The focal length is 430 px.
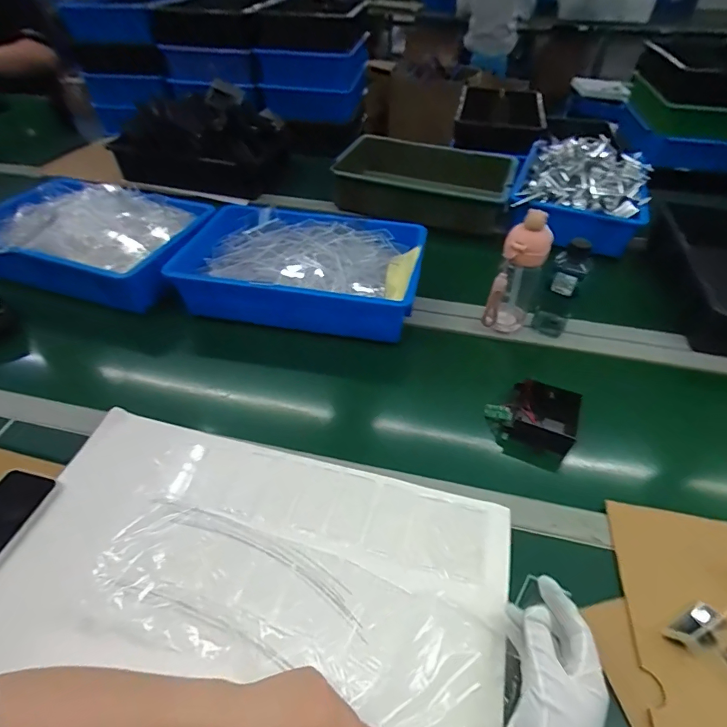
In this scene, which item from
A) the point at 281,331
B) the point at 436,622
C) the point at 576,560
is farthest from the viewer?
the point at 281,331

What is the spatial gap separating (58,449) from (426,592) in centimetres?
53.5

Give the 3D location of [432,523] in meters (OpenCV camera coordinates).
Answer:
(0.081, 0.188, 0.508)

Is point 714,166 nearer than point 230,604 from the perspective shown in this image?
No

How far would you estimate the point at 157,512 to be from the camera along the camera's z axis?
1.703 ft

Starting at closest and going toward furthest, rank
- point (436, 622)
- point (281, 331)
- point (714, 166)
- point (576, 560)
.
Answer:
point (436, 622)
point (576, 560)
point (281, 331)
point (714, 166)

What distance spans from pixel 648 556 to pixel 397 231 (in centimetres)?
64.8

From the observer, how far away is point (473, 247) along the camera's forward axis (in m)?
1.131

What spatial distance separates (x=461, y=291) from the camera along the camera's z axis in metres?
1.232

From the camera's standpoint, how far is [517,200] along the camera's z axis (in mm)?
974

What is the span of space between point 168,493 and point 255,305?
33.8 cm

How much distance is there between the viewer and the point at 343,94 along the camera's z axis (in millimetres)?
1509

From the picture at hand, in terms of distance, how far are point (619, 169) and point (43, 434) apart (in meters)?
1.231

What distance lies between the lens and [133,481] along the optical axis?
0.549 metres

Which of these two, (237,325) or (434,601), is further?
(237,325)

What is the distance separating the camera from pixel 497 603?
0.441 metres

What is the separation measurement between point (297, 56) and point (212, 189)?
484mm

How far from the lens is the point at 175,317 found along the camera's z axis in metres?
0.843

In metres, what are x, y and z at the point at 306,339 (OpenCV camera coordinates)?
(-0.107, -0.044, 0.811)

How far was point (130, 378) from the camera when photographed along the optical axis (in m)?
2.376

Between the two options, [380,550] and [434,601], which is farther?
[380,550]

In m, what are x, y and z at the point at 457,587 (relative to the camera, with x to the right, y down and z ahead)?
(0.098, 0.233, 0.451)

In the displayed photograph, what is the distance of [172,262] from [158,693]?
2.100 ft
